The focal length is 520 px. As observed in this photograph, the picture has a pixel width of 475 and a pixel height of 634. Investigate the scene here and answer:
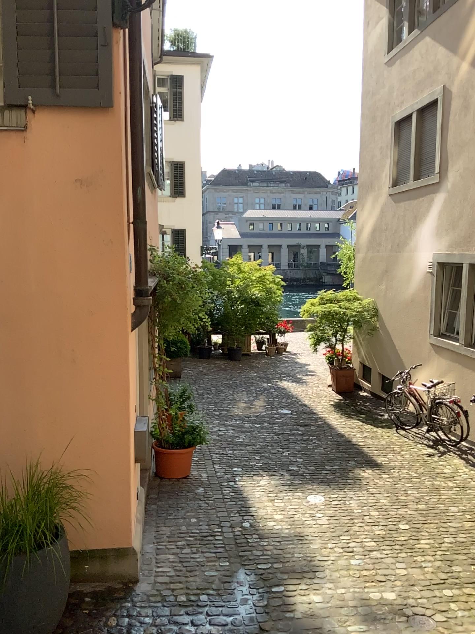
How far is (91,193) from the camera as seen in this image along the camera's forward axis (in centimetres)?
373

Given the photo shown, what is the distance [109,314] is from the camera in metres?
3.86

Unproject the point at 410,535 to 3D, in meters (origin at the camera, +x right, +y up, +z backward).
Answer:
(1.58, -2.01, -4.81)

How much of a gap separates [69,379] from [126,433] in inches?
23.9

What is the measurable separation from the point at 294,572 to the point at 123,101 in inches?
151

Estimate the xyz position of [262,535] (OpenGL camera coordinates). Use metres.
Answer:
(0.22, -2.00, -4.78)

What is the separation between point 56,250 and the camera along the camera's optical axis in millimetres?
3762

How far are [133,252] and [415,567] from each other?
3414mm

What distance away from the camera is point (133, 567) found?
4.09 m

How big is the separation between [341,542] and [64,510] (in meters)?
2.40

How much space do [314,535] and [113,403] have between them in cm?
227

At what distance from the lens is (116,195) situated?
3.75 metres

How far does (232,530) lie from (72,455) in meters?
1.77

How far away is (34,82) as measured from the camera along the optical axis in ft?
11.8

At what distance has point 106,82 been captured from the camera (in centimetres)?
362

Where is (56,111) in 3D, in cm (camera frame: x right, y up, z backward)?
(-127, 142, -367)

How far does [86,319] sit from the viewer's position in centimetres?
383

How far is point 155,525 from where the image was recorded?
16.1 feet
